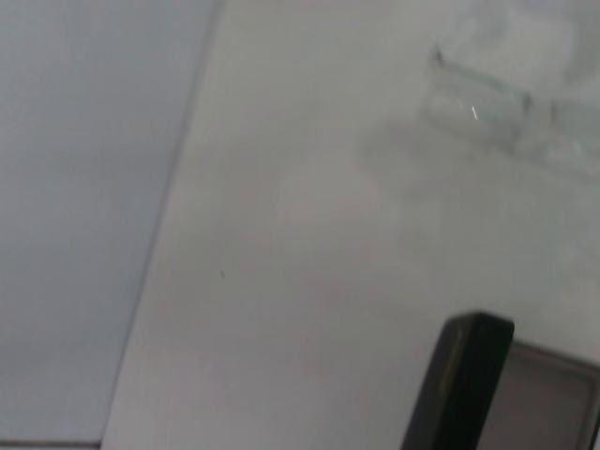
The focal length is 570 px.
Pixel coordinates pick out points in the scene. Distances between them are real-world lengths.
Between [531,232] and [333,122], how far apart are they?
16.4 cm

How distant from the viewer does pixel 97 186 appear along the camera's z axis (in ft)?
1.36

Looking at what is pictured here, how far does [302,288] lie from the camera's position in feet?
1.24

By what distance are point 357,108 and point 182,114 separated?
15.3 cm

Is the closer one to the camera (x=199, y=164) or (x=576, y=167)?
(x=576, y=167)

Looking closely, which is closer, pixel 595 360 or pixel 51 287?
pixel 595 360

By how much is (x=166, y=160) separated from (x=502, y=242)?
0.875 ft

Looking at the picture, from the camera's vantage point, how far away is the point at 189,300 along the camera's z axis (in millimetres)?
414

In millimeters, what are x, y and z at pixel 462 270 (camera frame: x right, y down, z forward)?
(99, 25, 337)

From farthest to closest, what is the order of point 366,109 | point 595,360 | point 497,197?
1. point 366,109
2. point 497,197
3. point 595,360

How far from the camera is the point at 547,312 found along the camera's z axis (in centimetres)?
30.9

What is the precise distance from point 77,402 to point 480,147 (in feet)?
1.03

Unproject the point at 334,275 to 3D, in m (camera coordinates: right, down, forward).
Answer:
(0.026, 0.031, 0.372)

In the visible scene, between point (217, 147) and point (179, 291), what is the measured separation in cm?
12.2

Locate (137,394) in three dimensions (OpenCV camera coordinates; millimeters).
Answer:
(-109, 116, 402)

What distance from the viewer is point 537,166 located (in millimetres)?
343

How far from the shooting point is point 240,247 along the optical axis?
414 millimetres

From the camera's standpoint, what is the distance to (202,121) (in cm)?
48.3

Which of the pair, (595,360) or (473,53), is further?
(473,53)

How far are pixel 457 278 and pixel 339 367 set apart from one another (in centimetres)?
8.8

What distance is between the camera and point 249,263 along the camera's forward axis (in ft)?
1.33

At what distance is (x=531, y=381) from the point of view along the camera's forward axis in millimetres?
295

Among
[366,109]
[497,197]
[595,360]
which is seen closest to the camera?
[595,360]
